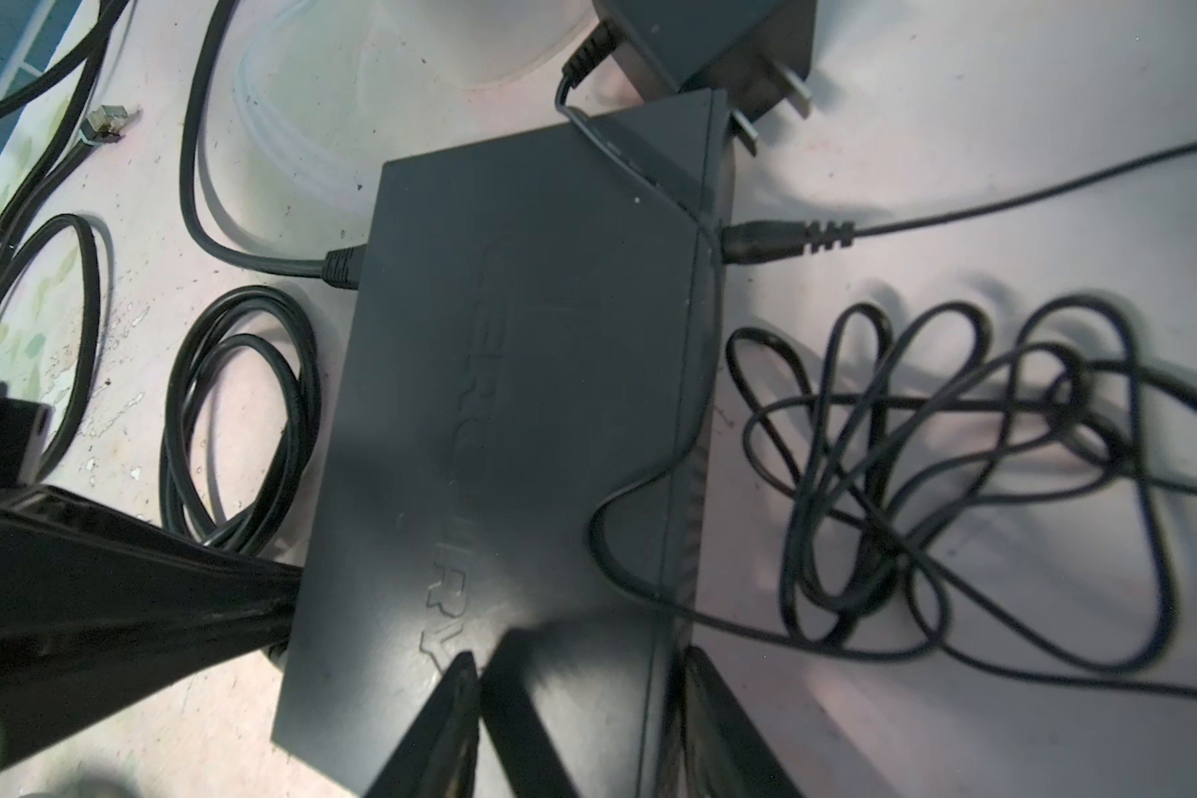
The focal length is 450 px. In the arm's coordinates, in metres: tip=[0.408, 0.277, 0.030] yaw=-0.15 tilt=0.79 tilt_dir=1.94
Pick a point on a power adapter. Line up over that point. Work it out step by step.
Power adapter: at (699, 41)
Going straight down, the gripper lands at: (564, 674)
Offset right in the image ≈ 0.036 m
Offset up in the image ≈ 0.125 m
Image right, in the arm's axes = (cos(yaw), sin(yaw)) = (cos(-0.15), sin(-0.15)) = (0.989, -0.149)
Image up, in the arm's axes = (-sin(yaw), cos(yaw)) = (0.149, 0.989)
Move = offset right × image right + offset up × image up = 0.036 × (0.989, -0.149) + 0.125 × (0.149, 0.989) = (0.054, 0.118) m
New position = tip + move = (0.408, 0.277) + (0.054, 0.118) = (0.462, 0.395) m
Distance to move = √(0.054² + 0.118²) = 0.130 m
Already lined up (within 0.02 m)? 0.130 ≥ 0.02, so no
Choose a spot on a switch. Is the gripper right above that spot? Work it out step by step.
Switch: at (507, 413)
Going straight down, the gripper lands at: (564, 674)
Offset right in the image ≈ -0.010 m
Offset up in the image ≈ 0.051 m
Image right, in the arm's axes = (cos(yaw), sin(yaw)) = (cos(-0.15), sin(-0.15)) = (0.989, -0.149)
Image up, in the arm's axes = (-sin(yaw), cos(yaw)) = (0.149, 0.989)
Move = offset right × image right + offset up × image up = -0.010 × (0.989, -0.149) + 0.051 × (0.149, 0.989) = (-0.002, 0.052) m
New position = tip + move = (0.408, 0.277) + (-0.002, 0.052) = (0.406, 0.329) m
Distance to move = √((-0.002)² + 0.052²) = 0.052 m
Lined up (within 0.02 m)? 0.052 ≥ 0.02, so no
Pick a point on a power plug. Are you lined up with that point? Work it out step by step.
Power plug: at (769, 237)
Going straight down, the gripper lands at: (564, 674)
Offset right in the image ≈ 0.046 m
Offset up in the image ≈ 0.084 m
Image right, in the arm's axes = (cos(yaw), sin(yaw)) = (cos(-0.15), sin(-0.15)) = (0.989, -0.149)
Image up, in the arm's axes = (-sin(yaw), cos(yaw)) = (0.149, 0.989)
Move = offset right × image right + offset up × image up = 0.046 × (0.989, -0.149) + 0.084 × (0.149, 0.989) = (0.058, 0.076) m
New position = tip + move = (0.408, 0.277) + (0.058, 0.076) = (0.466, 0.353) m
Distance to move = √(0.058² + 0.076²) = 0.096 m
Lined up (within 0.02 m)? 0.096 ≥ 0.02, so no
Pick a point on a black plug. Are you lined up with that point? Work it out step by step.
Black plug: at (344, 267)
Going straight down, the gripper lands at: (564, 674)
Offset right in the image ≈ -0.086 m
Offset up in the image ≈ 0.109 m
Image right, in the arm's axes = (cos(yaw), sin(yaw)) = (cos(-0.15), sin(-0.15)) = (0.989, -0.149)
Image up, in the arm's axes = (-sin(yaw), cos(yaw)) = (0.149, 0.989)
Move = offset right × image right + offset up × image up = -0.086 × (0.989, -0.149) + 0.109 × (0.149, 0.989) = (-0.069, 0.121) m
New position = tip + move = (0.408, 0.277) + (-0.069, 0.121) = (0.339, 0.398) m
Distance to move = √((-0.069)² + 0.121²) = 0.139 m
Lined up (within 0.02 m)? 0.139 ≥ 0.02, so no
